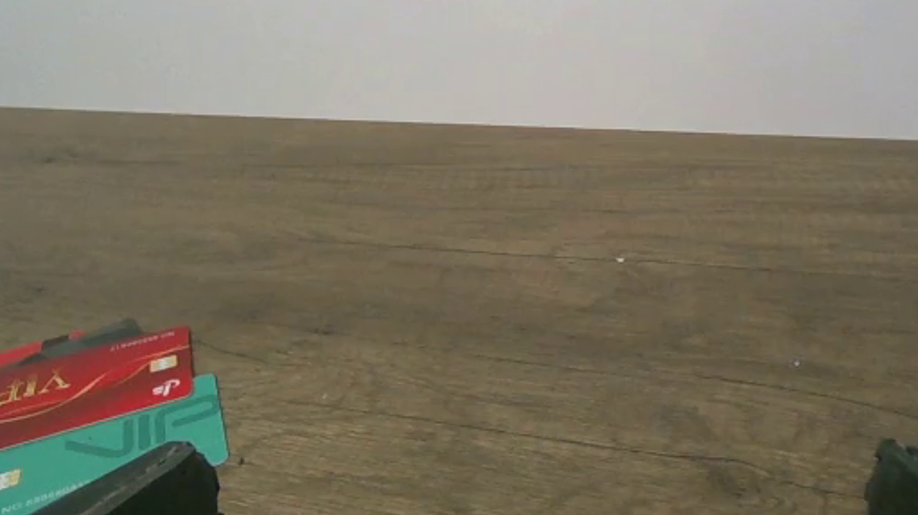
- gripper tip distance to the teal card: 255 millimetres
